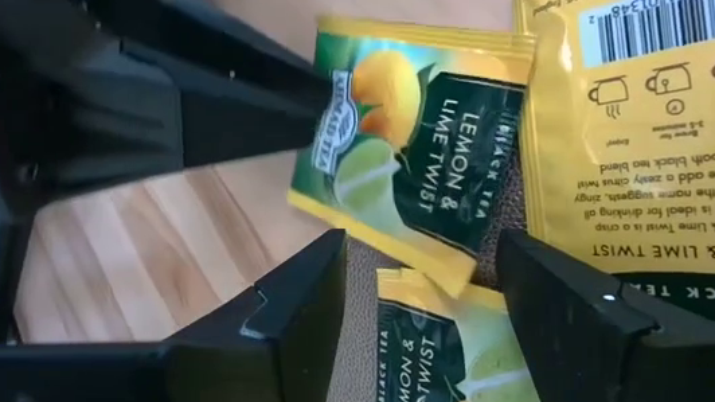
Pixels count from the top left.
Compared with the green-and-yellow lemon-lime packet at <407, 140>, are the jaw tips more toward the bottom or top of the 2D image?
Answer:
bottom
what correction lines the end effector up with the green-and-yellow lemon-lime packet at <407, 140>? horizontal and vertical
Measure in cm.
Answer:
0.6 centimeters left, then 2.2 centimeters up
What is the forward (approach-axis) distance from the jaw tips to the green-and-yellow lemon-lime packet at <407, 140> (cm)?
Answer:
2.6 centimeters
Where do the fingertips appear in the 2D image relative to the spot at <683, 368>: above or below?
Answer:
above
